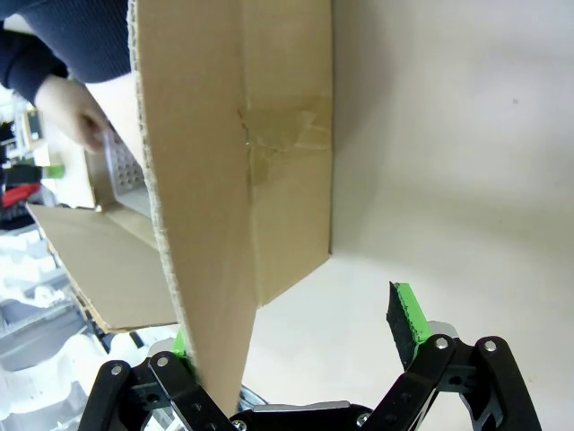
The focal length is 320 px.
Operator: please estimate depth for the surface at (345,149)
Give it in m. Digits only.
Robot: 0.270
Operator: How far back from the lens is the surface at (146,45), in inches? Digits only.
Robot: 3.5
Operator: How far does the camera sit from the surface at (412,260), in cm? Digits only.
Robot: 26.1
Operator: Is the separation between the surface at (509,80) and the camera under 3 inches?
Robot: Nope.
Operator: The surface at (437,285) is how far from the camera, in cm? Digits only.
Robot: 25.1
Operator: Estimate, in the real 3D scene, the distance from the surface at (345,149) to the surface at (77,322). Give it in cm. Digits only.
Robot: 497.5
